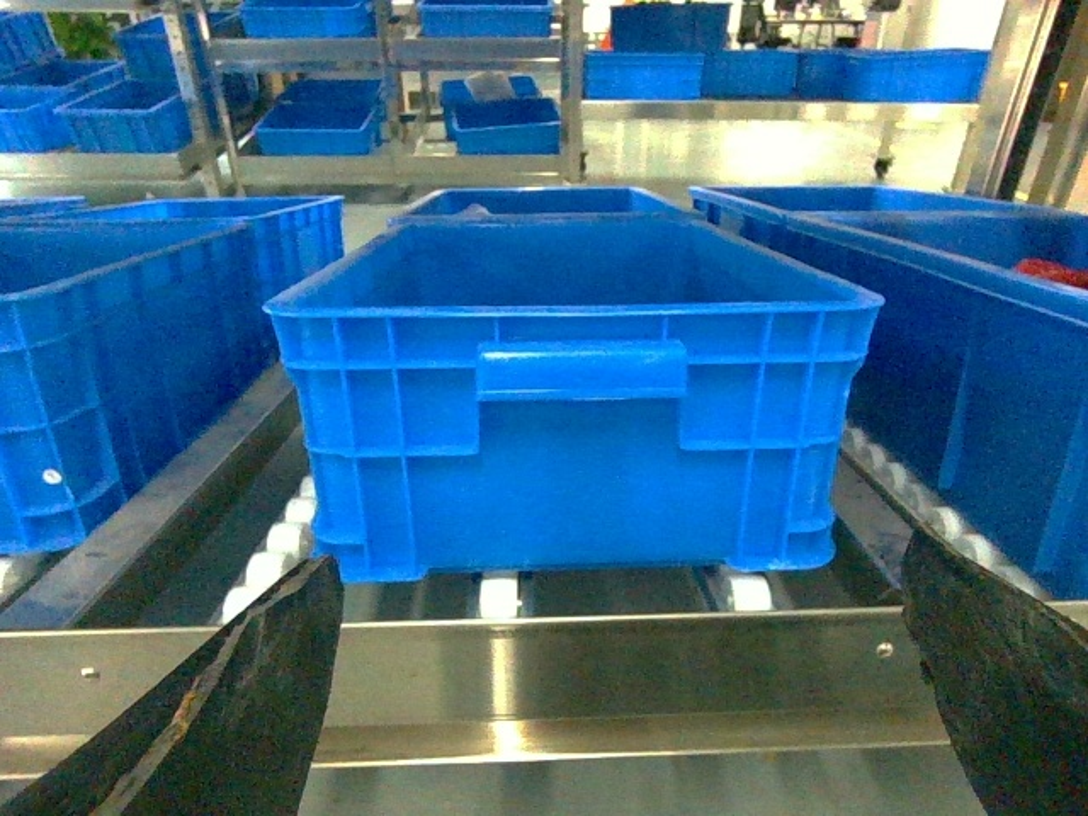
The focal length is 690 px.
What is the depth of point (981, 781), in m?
0.086
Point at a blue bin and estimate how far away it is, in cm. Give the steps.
Pixel: (512, 408)
Edges: (301, 402), (849, 387)
Size in the image = √((849 − 301)² + (402 − 387)²) = 548 px
Real size ≈ 28.5 cm
Depth = focal length × real size / size in the image = 690 × 28.5 / 548 = 35.9 cm
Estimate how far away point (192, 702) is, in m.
0.069
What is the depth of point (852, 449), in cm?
59.1
